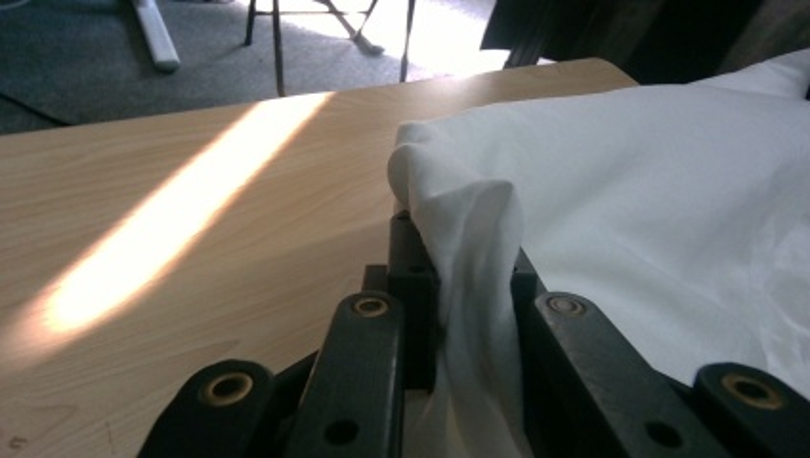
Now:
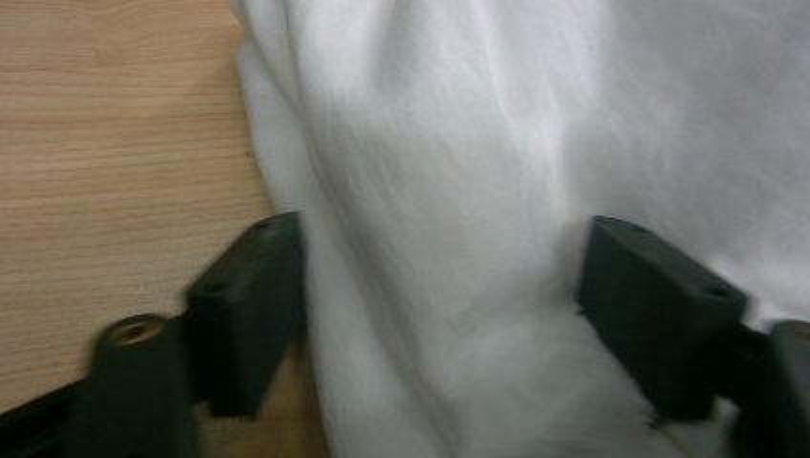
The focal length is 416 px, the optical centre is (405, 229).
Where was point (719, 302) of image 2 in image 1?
on the gripper
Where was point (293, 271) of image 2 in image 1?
on the gripper
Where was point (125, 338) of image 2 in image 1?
on the gripper
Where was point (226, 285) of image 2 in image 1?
on the gripper
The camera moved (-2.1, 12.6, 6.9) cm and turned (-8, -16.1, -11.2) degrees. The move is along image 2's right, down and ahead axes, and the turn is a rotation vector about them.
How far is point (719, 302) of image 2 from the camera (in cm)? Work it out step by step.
Match in image 1: it moves with the camera, so can't triangulate
Depth: about 6.5 cm
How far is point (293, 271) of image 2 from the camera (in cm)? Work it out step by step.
Match in image 1: it moves with the camera, so can't triangulate
Depth: about 8.6 cm
